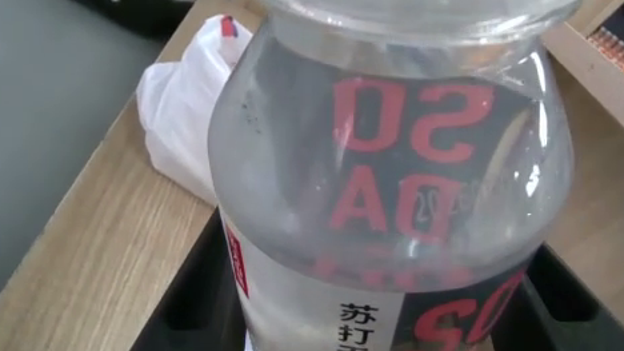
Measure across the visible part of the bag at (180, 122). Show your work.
Real size ≈ 12.1 cm
Endpoints: (169, 178), (200, 29)
Size in the image = sqrt((200 - 169)^2 + (178 - 29)^2) = 152 px
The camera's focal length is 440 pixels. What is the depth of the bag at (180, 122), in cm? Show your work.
Depth = focal length * real size / size in the image = 440 * 12.1 / 152 = 35.0 cm
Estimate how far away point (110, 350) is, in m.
0.246
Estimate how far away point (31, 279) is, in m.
0.246
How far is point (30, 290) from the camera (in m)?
0.242
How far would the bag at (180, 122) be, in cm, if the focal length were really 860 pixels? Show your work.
Depth = focal length * real size / size in the image = 860 * 12.1 / 152 = 68.5 cm
